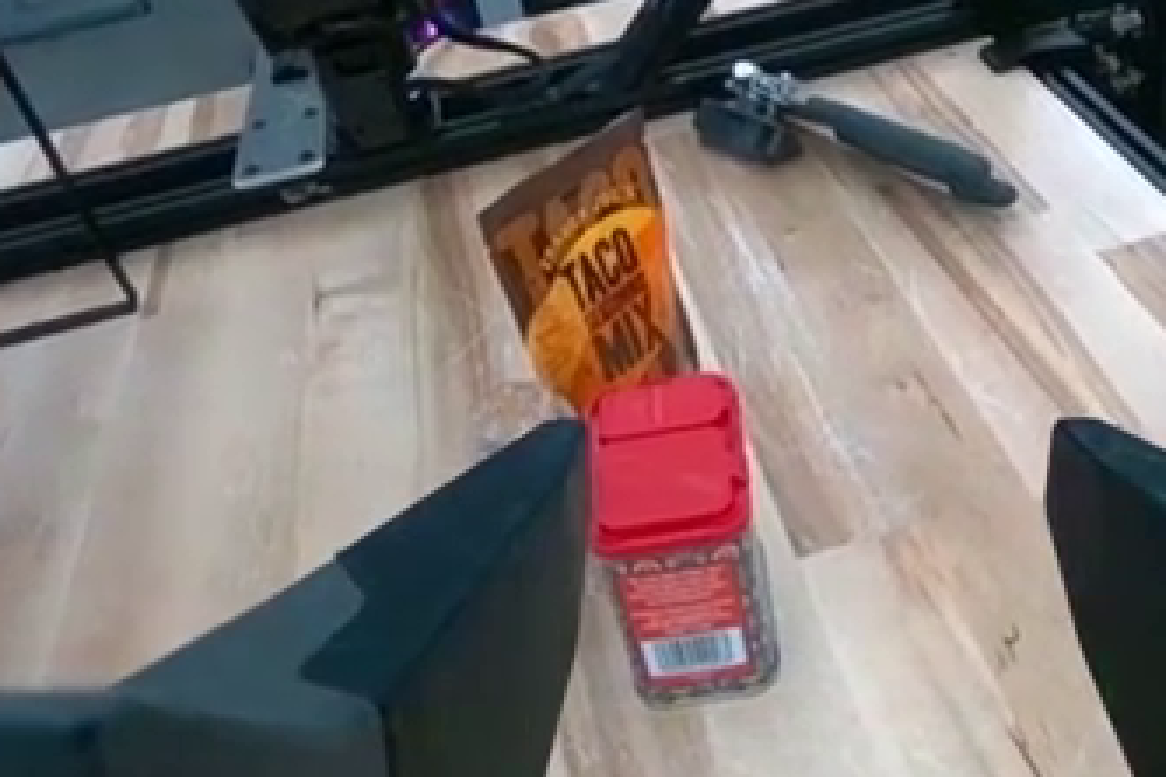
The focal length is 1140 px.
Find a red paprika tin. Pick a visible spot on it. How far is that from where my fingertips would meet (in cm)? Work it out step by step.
Where the fingertips would meet: at (837, 481), depth ~ 11.0 cm
Red paprika tin: at (674, 488), depth ~ 32.0 cm
Ahead = object depth - fingertip depth = 32.0 - 11.0 = 21.0 cm
Right of the fingertips ~ -2.7 cm
Down from the fingertips ~ 3.9 cm
Straight-line distance = sqrt(ahead**2 + right**2 + down**2) = sqrt(21.0**2 + (-2.7)**2 + 3.9**2) = 21.5 cm
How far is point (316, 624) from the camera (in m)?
0.066
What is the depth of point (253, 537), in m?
0.441
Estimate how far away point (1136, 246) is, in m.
0.506
